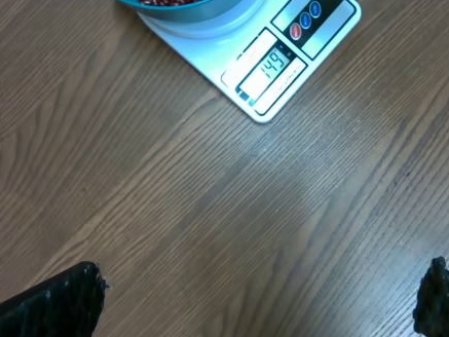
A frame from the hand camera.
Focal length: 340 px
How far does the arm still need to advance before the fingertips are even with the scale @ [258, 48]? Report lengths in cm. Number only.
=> 26.6
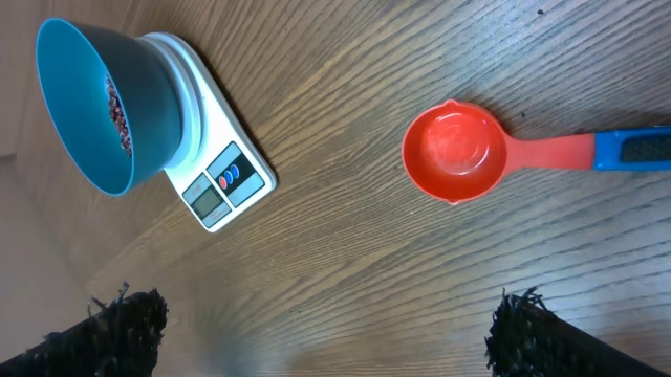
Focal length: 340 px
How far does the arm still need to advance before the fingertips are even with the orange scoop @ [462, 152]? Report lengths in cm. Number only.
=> 14.9
